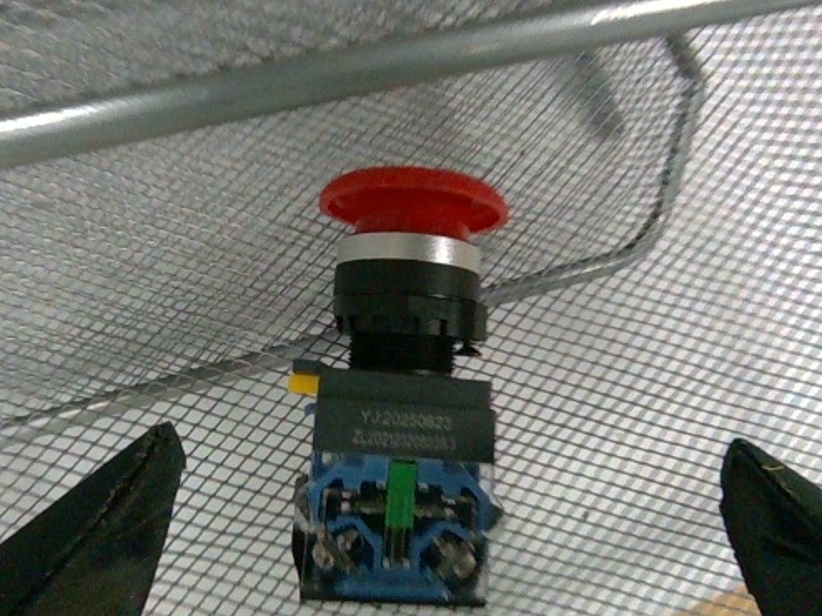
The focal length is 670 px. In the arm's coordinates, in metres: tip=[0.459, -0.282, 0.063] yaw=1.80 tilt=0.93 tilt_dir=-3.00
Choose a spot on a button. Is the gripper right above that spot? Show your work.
Button: at (401, 385)
Going straight down, the gripper lands at: (427, 442)
Offset right in the picture ≈ -0.004 m
Offset up in the picture ≈ 0.009 m
Picture right, in the arm's axes = (cos(yaw), sin(yaw)) = (cos(1.80), sin(1.80)) = (-0.227, 0.974)
Picture up, in the arm's axes = (-sin(yaw), cos(yaw)) = (-0.974, -0.227)
Move = offset right * picture right + offset up * picture up = -0.004 * (-0.227, 0.974) + 0.009 * (-0.974, -0.227) = (-0.008, -0.006) m
Goal = tip + move = (0.459, -0.282) + (-0.008, -0.006) = (0.451, -0.288) m
Length of the move = sqrt((-0.008)^2 + (-0.006)^2) = 0.010 m
Lined up (within 0.02 m)? 0.010 < 0.02, so yes
